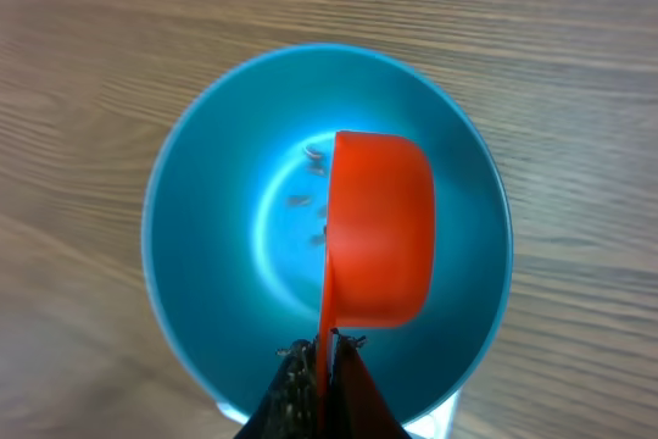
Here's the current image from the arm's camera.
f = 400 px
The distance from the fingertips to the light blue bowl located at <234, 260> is 150 mm.
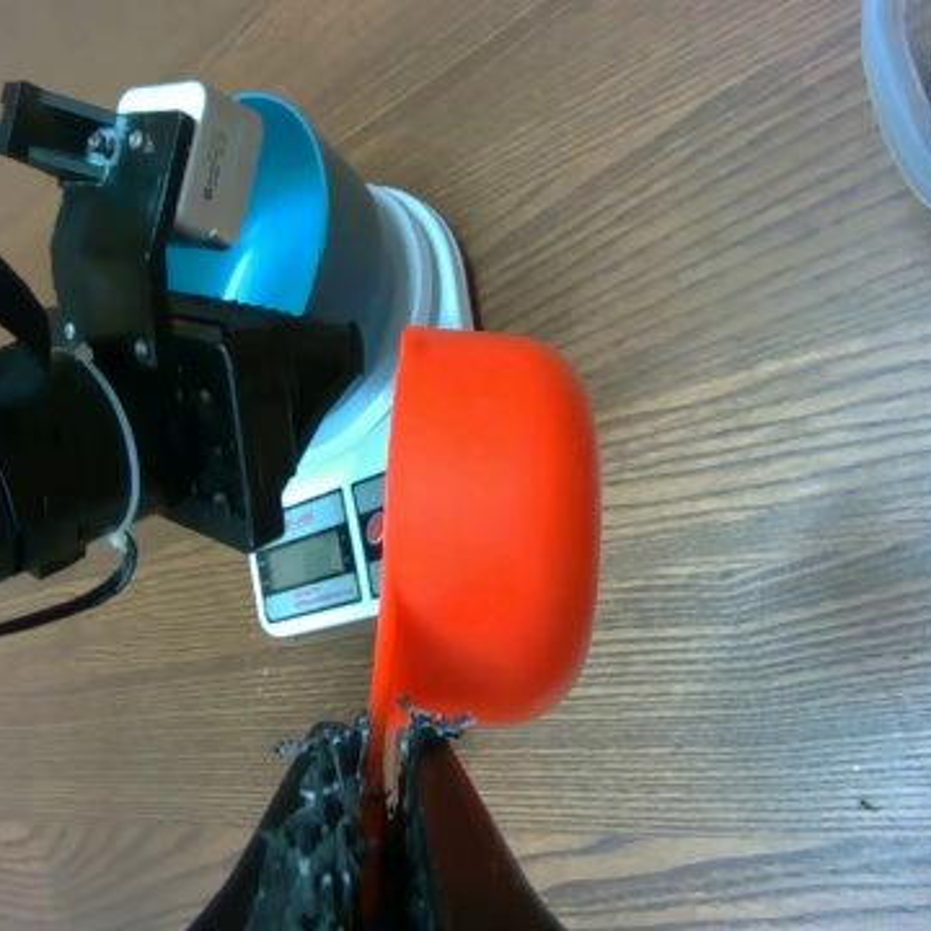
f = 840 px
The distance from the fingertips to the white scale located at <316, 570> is 322 mm.
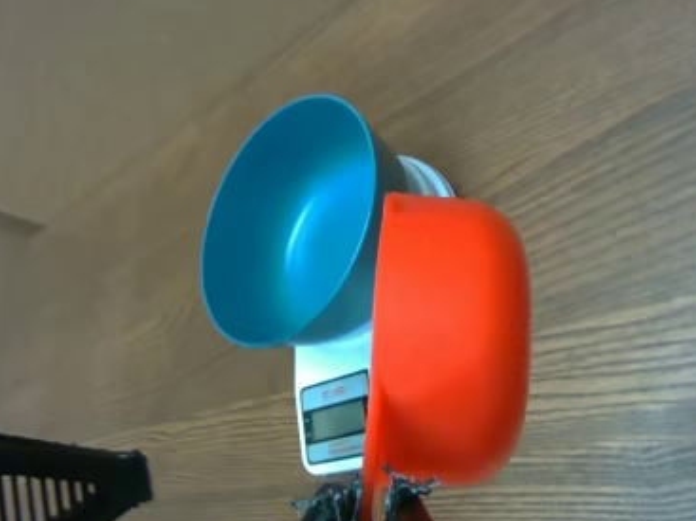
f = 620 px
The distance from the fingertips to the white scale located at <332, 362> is 342 mm.
